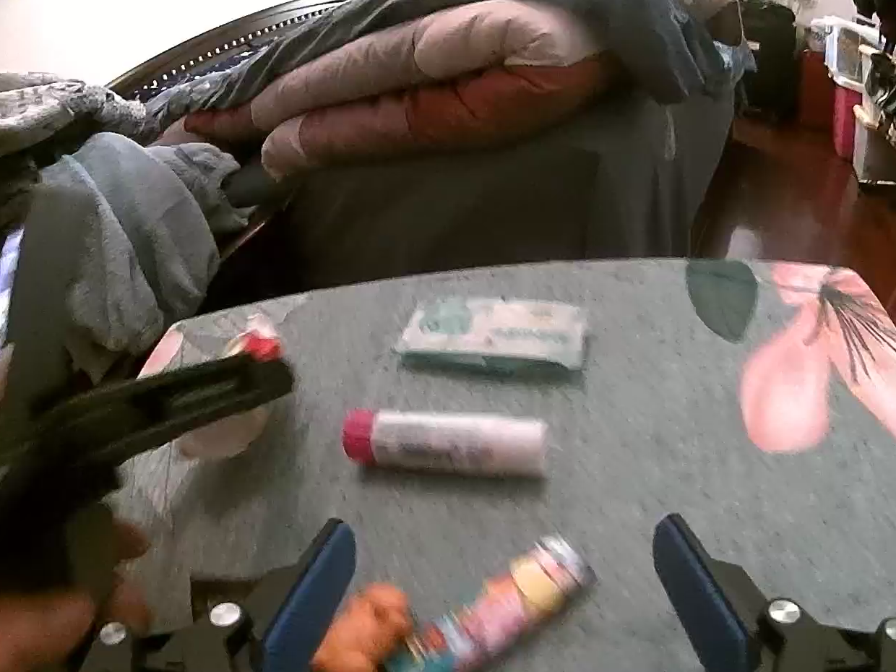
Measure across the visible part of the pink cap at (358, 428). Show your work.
Real size ≈ 2.3 cm
Edge pixels: (358, 409), (358, 462)
Size in pixels = 462 − 409 = 53 px
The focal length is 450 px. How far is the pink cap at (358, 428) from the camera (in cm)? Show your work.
Distance from the camera = focal length × real size / size in pixels = 450 × 2.3 / 53 = 19.5 cm
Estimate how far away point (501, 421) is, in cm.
17.2
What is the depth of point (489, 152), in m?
0.43
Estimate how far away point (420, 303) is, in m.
0.27
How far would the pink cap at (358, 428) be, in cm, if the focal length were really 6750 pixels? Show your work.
Distance from the camera = focal length × real size / size in pixels = 6750 × 2.3 / 53 = 292.9 cm
